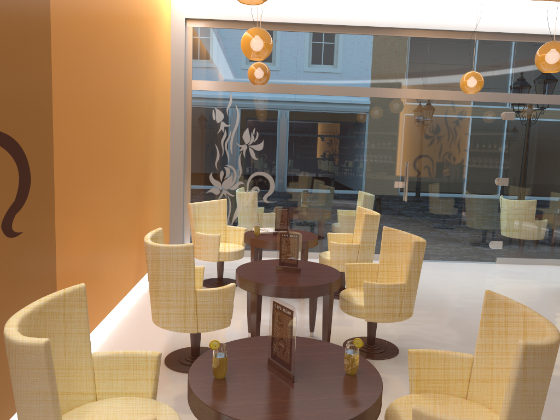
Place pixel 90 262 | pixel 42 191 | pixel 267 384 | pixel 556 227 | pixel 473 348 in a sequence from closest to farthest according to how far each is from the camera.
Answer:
pixel 267 384
pixel 42 191
pixel 90 262
pixel 473 348
pixel 556 227

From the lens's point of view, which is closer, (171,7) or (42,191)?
(42,191)

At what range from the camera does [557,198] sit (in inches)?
298

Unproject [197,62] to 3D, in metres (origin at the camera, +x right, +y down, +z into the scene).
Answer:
(-1.21, -2.17, 7.15)

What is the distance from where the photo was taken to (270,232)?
228 inches

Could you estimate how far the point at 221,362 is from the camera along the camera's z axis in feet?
6.88

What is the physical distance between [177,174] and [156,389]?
5.17 m

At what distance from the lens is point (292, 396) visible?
1.99 m

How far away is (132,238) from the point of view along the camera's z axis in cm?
525

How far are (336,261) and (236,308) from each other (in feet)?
3.99

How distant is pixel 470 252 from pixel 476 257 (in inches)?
5.0

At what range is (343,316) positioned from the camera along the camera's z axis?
499 cm

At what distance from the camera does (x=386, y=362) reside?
3.92 m

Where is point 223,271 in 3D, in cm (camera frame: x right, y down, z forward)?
(-76, 84, 660)

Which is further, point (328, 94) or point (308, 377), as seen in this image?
point (328, 94)

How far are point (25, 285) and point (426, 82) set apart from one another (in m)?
6.23

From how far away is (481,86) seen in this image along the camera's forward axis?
629cm

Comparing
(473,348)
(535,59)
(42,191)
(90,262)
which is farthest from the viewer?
(535,59)

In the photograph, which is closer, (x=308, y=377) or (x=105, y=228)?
(x=308, y=377)

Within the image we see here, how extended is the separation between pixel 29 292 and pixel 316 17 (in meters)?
5.63

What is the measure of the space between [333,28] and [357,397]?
6.20 meters

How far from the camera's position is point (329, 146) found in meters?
7.36

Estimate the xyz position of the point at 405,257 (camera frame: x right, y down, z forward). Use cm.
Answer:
(110, 41, 425)
